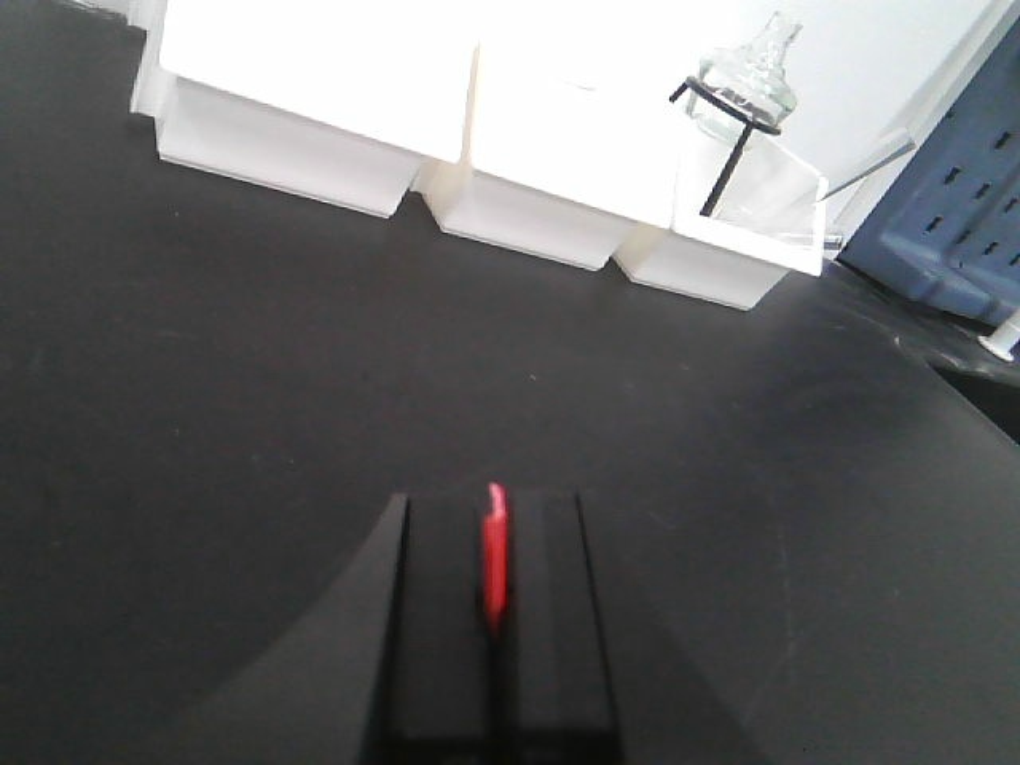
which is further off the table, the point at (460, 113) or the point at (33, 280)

the point at (460, 113)

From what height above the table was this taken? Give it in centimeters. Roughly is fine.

around 19 cm

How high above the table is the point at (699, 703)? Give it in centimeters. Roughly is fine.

around 14 cm

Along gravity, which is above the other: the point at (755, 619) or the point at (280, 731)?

the point at (280, 731)

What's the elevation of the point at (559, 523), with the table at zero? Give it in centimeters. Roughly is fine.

around 13 cm

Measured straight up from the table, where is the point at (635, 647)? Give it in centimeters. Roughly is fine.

around 13 cm

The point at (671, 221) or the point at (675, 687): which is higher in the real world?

the point at (675, 687)

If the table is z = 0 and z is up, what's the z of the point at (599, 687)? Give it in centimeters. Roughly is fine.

around 13 cm

